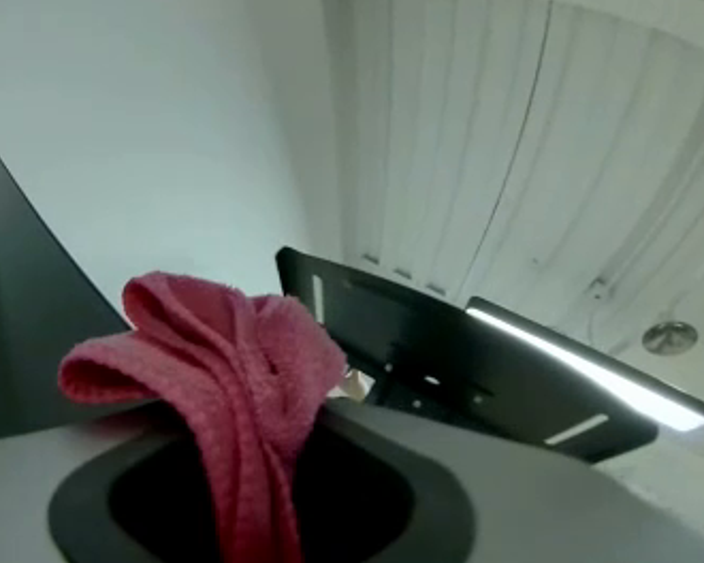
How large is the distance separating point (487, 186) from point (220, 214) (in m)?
1.05

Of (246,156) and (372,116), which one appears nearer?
(246,156)

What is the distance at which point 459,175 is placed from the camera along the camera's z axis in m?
1.33

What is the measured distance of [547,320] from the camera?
1653 millimetres

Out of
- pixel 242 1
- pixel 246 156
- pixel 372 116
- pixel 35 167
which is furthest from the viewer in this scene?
pixel 372 116

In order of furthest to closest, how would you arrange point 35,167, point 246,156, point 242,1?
point 246,156
point 242,1
point 35,167

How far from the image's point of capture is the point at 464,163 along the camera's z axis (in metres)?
1.27

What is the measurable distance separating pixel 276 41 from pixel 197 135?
381mm

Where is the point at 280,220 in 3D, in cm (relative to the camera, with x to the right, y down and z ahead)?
(-27.3, -23.6, 121.5)

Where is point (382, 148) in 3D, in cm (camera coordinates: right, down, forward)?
(15.8, -59.5, 140.5)

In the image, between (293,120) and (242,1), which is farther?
(293,120)

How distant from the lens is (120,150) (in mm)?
531

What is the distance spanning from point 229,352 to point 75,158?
26.35 inches

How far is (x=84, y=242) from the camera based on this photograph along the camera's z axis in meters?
0.55

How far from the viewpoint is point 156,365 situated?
0.08 metres

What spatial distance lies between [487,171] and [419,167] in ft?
0.96

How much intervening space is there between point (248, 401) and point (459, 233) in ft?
5.23

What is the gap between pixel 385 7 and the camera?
35.84 inches

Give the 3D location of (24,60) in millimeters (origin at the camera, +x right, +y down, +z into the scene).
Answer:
(-530, -365, 277)

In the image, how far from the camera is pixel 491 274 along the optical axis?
5.385 ft

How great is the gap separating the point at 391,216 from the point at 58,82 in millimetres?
1548

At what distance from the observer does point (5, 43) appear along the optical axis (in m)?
0.23

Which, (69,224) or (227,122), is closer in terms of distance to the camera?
(69,224)
